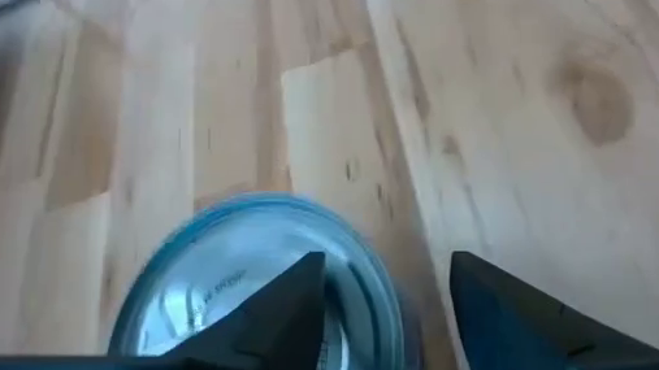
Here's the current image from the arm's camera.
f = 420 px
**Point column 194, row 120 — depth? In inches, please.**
7.7

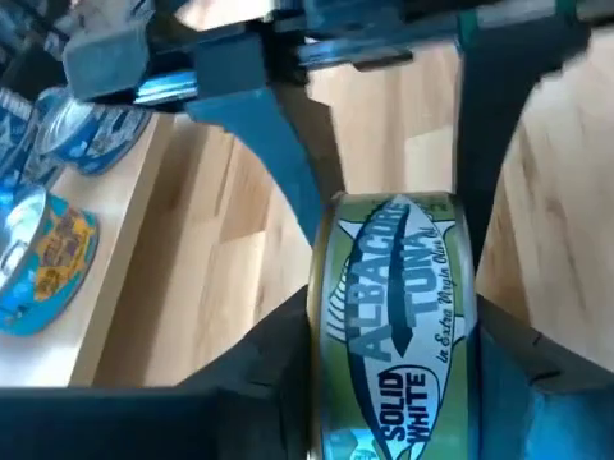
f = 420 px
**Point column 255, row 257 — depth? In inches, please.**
9.4

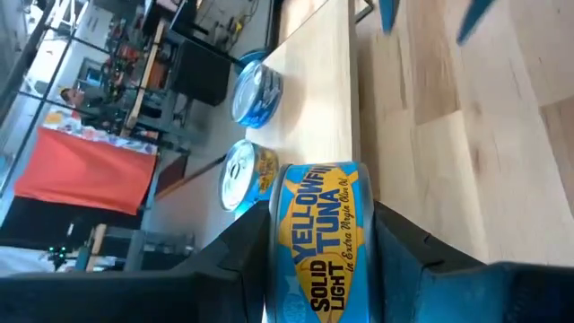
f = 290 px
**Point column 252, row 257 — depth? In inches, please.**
2.7

